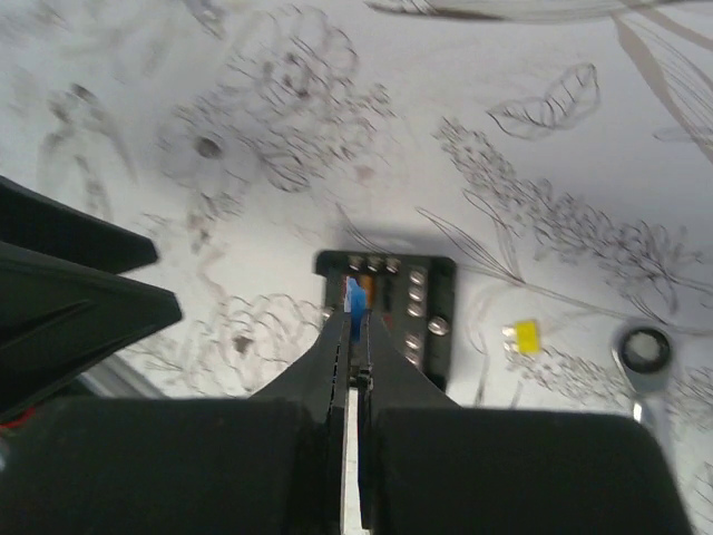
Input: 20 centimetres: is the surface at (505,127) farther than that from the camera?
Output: yes
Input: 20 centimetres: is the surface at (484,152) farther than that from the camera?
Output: yes
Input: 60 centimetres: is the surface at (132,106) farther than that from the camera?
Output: no
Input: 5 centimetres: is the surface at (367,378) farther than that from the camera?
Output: yes
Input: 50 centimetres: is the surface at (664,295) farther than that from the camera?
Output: no
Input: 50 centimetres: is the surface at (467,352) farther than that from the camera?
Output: no
